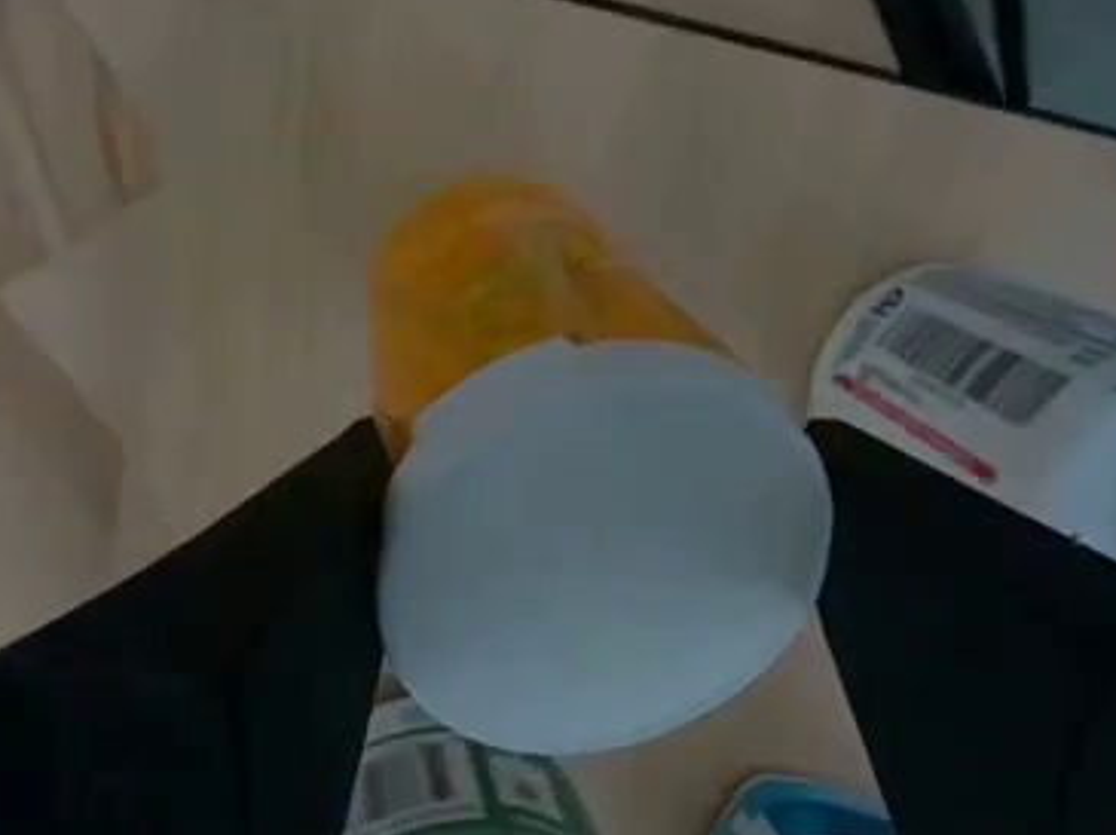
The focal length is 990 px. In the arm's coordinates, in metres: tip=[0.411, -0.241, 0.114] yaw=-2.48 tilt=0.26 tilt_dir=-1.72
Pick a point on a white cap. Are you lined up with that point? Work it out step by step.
White cap: at (603, 545)
Where the gripper would land: (611, 475)
Error right in the image: about -0.006 m
Error up in the image: about 0.001 m
Image right, in the arm's axes = (cos(yaw), sin(yaw)) = (cos(-2.48), sin(-2.48)) = (-0.789, -0.614)
Image up, in the arm's axes = (-sin(yaw), cos(yaw)) = (0.614, -0.789)
Move = error right * image right + error up * image up = -0.006 * (-0.789, -0.614) + 0.001 * (0.614, -0.789) = (0.005, 0.003) m
Goal = tip + move = (0.411, -0.241) + (0.005, 0.003) = (0.416, -0.238) m
Length of the move = sqrt(0.005^2 + 0.003^2) = 0.006 m
Lined up (within 0.02 m)? 0.006 < 0.02, so yes
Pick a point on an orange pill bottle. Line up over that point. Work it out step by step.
Orange pill bottle: at (509, 301)
Where the gripper would land: (611, 475)
Error right in the image: about -0.010 m
Error up in the image: about 0.019 m
Image right, in the arm's axes = (cos(yaw), sin(yaw)) = (cos(-2.48), sin(-2.48)) = (-0.789, -0.614)
Image up, in the arm's axes = (-sin(yaw), cos(yaw)) = (0.614, -0.789)
Move = error right * image right + error up * image up = -0.010 * (-0.789, -0.614) + 0.019 * (0.614, -0.789) = (0.020, -0.009) m
Goal = tip + move = (0.411, -0.241) + (0.020, -0.009) = (0.431, -0.250) m
Length of the move = sqrt(0.020^2 + (-0.009)^2) = 0.022 m
Lined up before the move (within 0.02 m)? 0.022 >= 0.02, so no
